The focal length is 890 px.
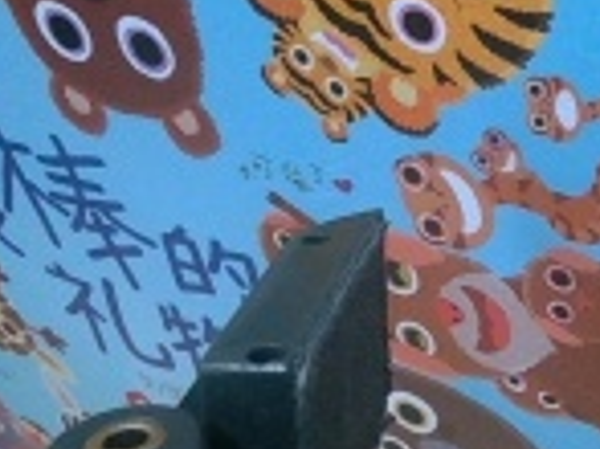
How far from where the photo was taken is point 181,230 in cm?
18.9

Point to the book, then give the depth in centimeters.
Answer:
(536, 161), 12.5 centimeters

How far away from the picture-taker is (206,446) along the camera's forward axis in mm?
72

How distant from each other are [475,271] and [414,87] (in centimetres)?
3.4

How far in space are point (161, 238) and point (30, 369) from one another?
0.327ft

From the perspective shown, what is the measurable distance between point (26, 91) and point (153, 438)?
0.133 metres

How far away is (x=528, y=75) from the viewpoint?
0.387ft

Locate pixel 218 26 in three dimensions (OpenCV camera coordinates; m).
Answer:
(-0.012, -0.032, 0.149)

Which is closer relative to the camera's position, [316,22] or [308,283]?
[308,283]

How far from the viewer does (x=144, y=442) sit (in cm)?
7.3

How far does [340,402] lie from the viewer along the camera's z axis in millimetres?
84

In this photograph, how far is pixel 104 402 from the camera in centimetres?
25.8

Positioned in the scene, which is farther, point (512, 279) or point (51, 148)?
point (51, 148)

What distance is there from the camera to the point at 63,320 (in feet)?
0.799

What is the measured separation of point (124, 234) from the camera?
7.95 inches

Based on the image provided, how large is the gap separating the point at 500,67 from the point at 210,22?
52 millimetres

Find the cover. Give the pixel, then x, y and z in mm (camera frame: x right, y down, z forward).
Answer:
[263, 63], at (-5, -26, 148)

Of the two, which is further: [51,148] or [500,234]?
[51,148]

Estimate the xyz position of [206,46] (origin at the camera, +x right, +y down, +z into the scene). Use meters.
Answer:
(-0.014, -0.029, 0.154)
